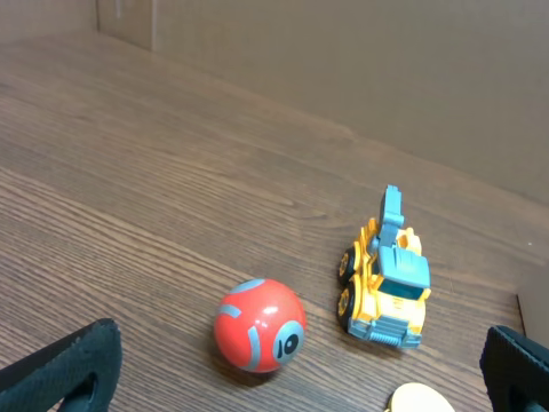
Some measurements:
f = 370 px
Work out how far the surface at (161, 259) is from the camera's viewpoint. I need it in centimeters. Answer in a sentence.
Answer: It's 31.2 cm away.
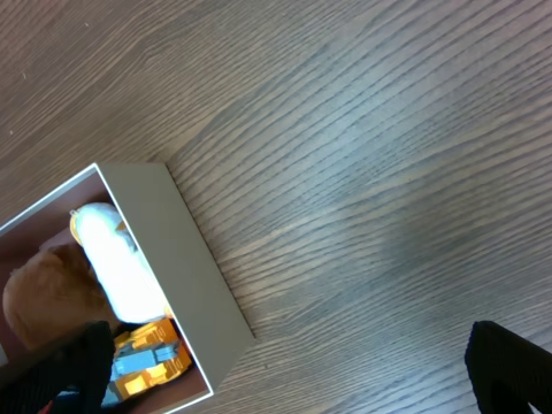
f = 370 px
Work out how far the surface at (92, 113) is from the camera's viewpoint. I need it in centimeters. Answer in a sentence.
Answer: It's 38.3 cm away.
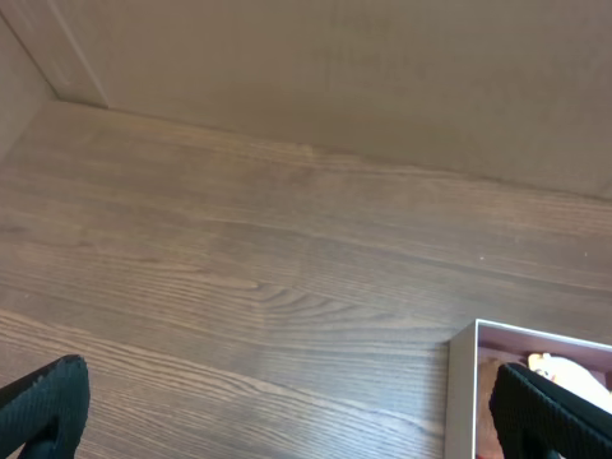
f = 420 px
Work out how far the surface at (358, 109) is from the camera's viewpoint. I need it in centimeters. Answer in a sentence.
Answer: It's 59.8 cm away.
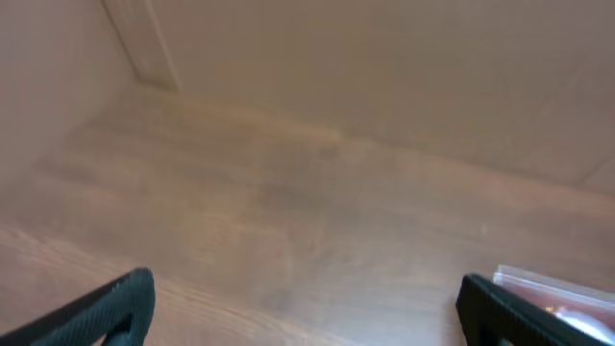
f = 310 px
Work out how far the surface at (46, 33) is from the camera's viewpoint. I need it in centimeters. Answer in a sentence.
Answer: It's 50.2 cm away.
